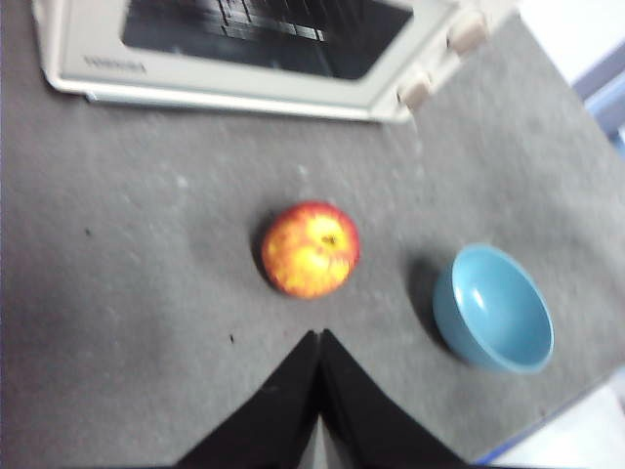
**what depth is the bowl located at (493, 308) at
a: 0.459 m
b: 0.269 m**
a

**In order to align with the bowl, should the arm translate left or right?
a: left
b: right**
b

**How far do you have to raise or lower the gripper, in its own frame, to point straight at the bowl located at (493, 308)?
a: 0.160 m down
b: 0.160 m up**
a

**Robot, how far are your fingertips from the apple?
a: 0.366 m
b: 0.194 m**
b

